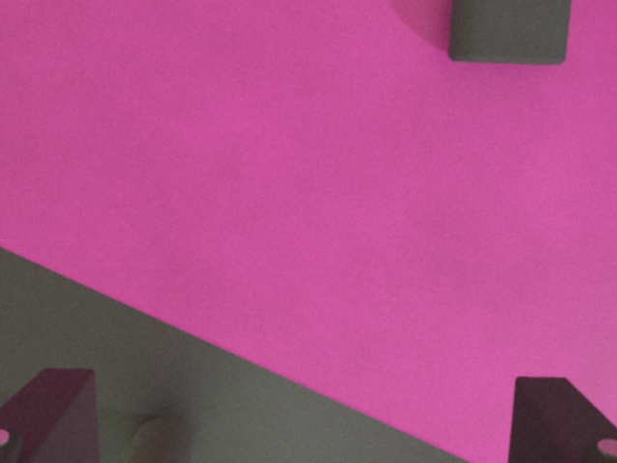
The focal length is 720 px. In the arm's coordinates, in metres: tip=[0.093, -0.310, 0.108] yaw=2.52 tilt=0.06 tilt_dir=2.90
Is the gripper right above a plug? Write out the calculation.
Plug: at (509, 31)
Going straight down, the gripper lands at: (286, 253)
Error right in the picture ≈ 0.071 m
Error up in the picture ≈ 0.079 m
Picture right, in the arm's axes = (cos(yaw), sin(yaw)) = (cos(2.52), sin(2.52)) = (-0.813, 0.582)
Picture up, in the arm's axes = (-sin(yaw), cos(yaw)) = (-0.582, -0.813)
Move = error right * picture right + error up * picture up = 0.071 * (-0.813, 0.582) + 0.079 * (-0.582, -0.813) = (-0.104, -0.023) m
Target = tip + move = (0.093, -0.310) + (-0.104, -0.023) = (-0.011, -0.333) m
Length of the move = sqrt((-0.104)^2 + (-0.023)^2) = 0.107 m
Lined up (within 0.02 m)? 0.107 >= 0.02, so no
